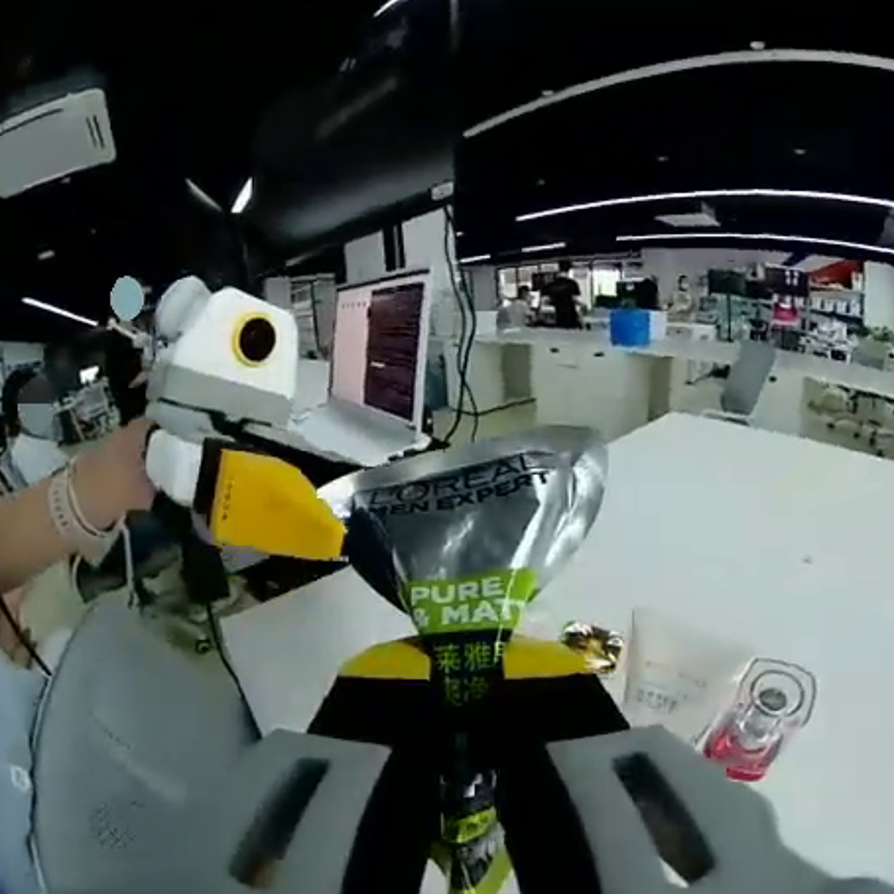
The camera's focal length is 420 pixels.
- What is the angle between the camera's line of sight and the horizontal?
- Around 19°.
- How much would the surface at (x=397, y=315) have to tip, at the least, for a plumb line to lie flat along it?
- Around 11°.
